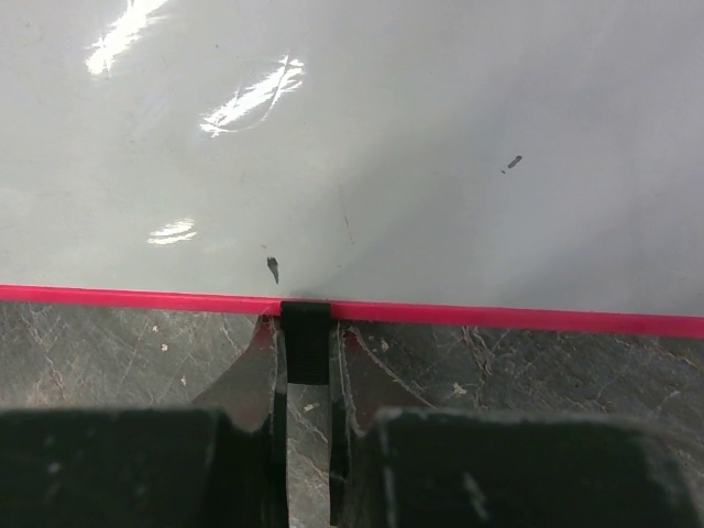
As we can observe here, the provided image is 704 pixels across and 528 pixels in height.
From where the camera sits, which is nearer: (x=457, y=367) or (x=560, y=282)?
(x=560, y=282)

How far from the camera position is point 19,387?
0.172 meters

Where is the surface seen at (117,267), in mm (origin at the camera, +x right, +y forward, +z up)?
(-70, 136, -1)

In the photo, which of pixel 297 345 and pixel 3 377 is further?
pixel 3 377

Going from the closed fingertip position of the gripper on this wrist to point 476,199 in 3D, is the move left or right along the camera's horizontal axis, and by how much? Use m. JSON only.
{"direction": "right", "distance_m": 0.044}

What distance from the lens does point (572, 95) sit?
11.9cm

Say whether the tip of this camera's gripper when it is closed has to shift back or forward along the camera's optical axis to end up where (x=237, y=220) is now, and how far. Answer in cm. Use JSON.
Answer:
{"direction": "back", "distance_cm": 1.8}

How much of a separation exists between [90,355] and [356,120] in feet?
0.420

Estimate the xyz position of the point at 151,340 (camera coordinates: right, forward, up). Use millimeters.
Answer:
(-72, 164, -27)

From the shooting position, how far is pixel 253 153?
0.129 metres

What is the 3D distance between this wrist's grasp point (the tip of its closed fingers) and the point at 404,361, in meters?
0.032

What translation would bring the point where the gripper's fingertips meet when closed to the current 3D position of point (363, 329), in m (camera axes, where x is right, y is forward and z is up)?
(0.016, 0.005, -0.004)

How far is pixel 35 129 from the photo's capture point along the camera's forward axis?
0.133 m

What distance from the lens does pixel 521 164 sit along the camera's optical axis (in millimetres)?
123

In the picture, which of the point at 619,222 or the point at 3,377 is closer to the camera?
the point at 619,222

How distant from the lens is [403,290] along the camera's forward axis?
0.130 metres

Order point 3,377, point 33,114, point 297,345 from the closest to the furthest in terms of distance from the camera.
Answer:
point 297,345, point 33,114, point 3,377

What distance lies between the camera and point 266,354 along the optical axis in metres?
0.102

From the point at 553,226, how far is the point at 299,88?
0.245ft

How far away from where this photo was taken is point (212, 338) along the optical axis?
0.161 m

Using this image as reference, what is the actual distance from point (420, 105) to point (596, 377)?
0.310ft

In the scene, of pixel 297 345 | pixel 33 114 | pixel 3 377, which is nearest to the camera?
pixel 297 345

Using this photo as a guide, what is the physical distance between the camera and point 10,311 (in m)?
0.173

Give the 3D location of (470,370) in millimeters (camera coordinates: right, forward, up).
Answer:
(36, 149, -33)

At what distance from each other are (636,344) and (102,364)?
176 millimetres

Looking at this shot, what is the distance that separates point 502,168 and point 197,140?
82 millimetres

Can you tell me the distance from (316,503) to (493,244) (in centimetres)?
8.3
